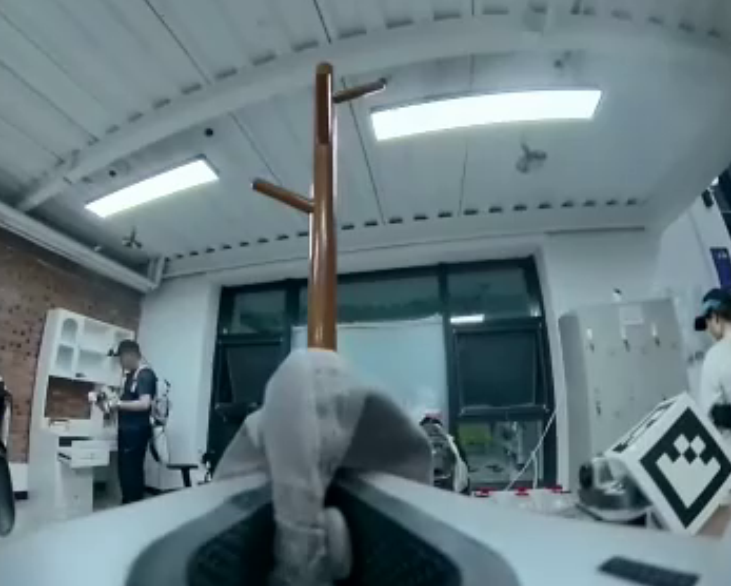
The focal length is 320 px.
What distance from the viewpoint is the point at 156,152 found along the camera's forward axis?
1.812m

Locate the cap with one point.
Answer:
(312, 412)

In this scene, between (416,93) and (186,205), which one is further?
(186,205)

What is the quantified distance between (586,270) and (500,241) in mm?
830

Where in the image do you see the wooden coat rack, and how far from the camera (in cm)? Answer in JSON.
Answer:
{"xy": [325, 201], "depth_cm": 36.7}

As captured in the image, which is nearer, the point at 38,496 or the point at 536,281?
the point at 38,496

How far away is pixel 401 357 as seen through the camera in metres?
2.974

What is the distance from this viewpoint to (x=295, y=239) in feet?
10.182

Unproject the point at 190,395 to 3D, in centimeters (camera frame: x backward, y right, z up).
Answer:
(-278.2, -175.1, -104.0)

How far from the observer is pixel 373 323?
3.126m

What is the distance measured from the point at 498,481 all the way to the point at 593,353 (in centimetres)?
139.3

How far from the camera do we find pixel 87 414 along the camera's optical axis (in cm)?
220.2

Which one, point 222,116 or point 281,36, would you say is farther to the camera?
point 222,116

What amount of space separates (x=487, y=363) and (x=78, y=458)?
3.494 m

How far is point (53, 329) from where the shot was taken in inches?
75.64

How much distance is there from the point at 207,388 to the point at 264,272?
1392 mm

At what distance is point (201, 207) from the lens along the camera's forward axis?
8.150 feet

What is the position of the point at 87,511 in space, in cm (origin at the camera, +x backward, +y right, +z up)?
(-159.8, -217.7, -177.7)

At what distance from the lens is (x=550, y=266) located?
2722 mm
